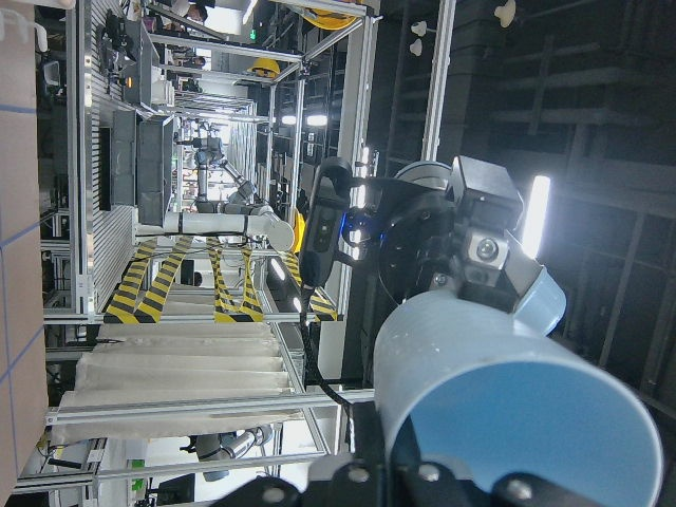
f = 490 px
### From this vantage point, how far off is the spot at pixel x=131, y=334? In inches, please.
Approximately 110.1 in.

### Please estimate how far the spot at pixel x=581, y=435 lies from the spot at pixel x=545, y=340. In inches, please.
Close to 1.8 in.

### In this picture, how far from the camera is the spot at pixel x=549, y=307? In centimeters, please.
Maybe 22.3 cm.

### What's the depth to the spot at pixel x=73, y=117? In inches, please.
Estimated at 62.3 in.

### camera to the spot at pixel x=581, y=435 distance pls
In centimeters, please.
17.7 cm, roughly.

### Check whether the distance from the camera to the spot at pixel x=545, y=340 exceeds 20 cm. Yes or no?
No

